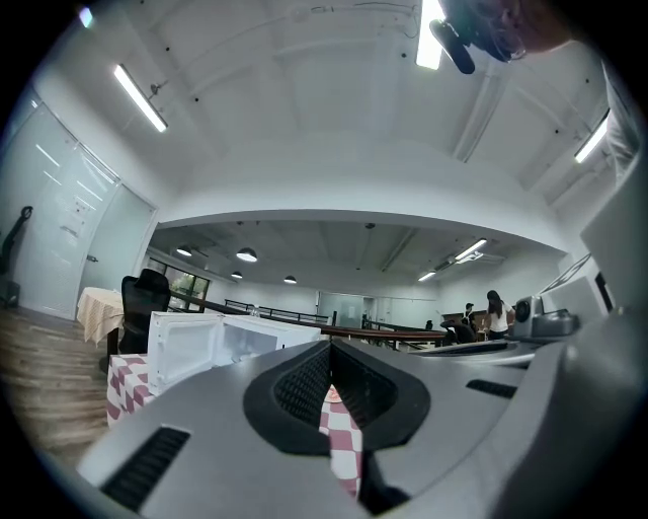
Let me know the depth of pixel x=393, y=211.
roughly 146 cm
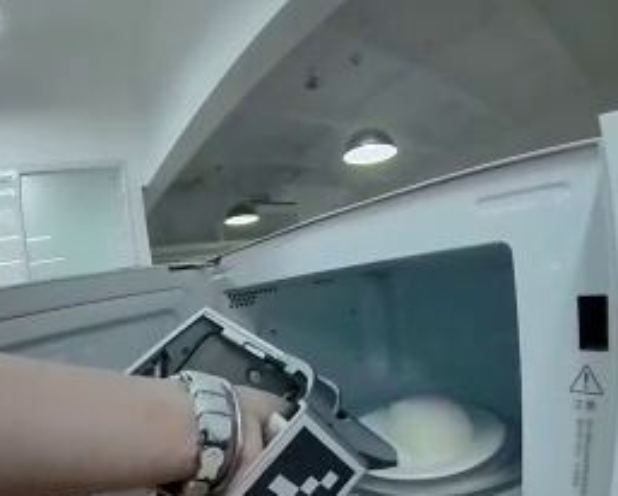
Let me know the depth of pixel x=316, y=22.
roughly 159 cm
